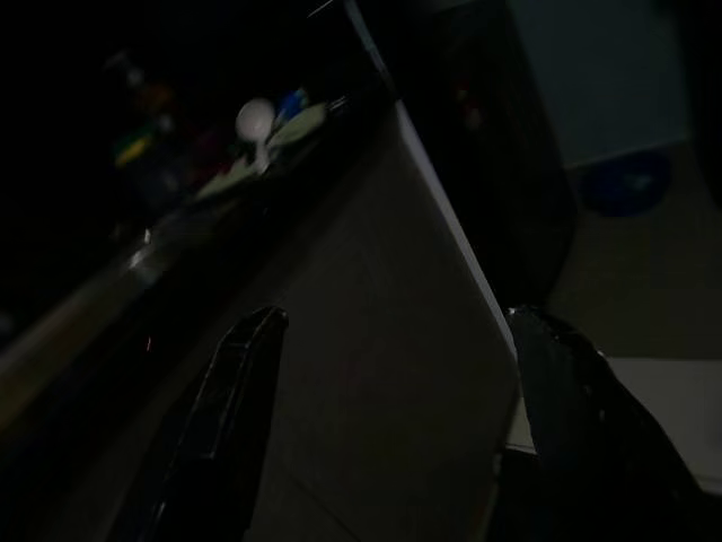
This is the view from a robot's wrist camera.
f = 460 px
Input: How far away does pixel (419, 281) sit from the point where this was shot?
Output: 831 mm.
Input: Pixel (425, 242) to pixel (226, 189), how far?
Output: Around 366 mm, point to point.
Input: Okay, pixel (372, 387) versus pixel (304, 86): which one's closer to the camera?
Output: Pixel (372, 387), by the look of it.
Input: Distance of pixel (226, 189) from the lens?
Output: It's 767 mm away.
